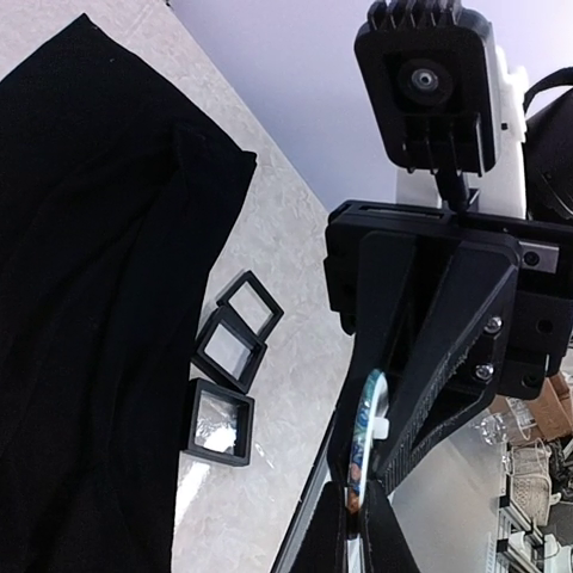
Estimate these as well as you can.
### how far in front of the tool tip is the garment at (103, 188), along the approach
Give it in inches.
12.1 inches

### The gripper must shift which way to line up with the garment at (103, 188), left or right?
left

